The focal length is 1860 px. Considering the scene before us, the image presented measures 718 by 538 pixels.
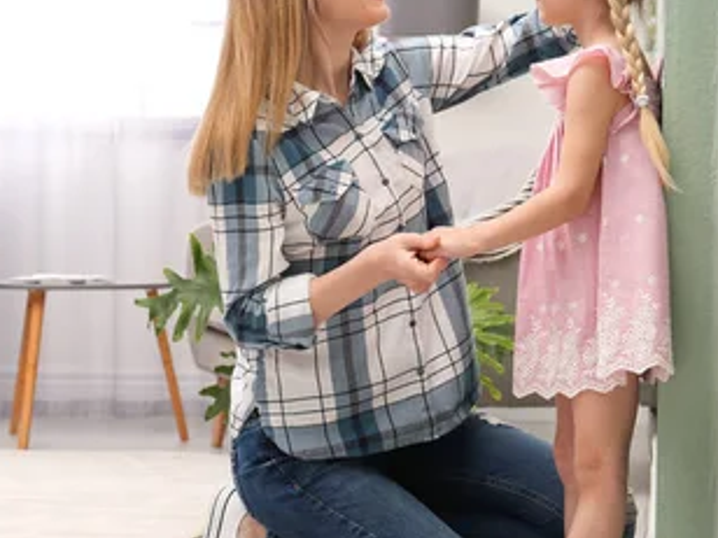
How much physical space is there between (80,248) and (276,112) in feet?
11.8

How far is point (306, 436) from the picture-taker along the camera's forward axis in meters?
2.21

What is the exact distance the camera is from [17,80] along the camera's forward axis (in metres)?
5.72

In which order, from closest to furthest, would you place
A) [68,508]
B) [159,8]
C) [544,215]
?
[544,215] → [68,508] → [159,8]

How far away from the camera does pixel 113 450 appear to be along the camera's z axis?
483 centimetres

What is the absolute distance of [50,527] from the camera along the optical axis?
3.39 m

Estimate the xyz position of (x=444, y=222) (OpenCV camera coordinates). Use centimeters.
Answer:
(11, -6, 237)

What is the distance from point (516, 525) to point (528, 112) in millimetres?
3346

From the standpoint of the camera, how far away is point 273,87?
221cm

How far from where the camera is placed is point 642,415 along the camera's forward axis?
501 cm

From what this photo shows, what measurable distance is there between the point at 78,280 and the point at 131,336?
804 millimetres

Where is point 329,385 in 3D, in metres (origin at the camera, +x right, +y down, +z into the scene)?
(-0.03, 0.14, 2.20)

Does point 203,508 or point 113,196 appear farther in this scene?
point 113,196

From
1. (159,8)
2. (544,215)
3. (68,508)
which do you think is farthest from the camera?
(159,8)

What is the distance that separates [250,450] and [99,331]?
3.51m

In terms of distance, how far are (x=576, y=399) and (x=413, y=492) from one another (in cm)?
36

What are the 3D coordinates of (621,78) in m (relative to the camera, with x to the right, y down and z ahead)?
(0.29, -0.21, 2.05)

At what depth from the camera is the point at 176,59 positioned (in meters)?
5.68

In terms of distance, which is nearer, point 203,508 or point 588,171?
point 588,171

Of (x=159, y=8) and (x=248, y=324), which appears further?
(x=159, y=8)

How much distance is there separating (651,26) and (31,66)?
145 inches

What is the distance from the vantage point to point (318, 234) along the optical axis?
7.33 ft

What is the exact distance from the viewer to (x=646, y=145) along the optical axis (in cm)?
202
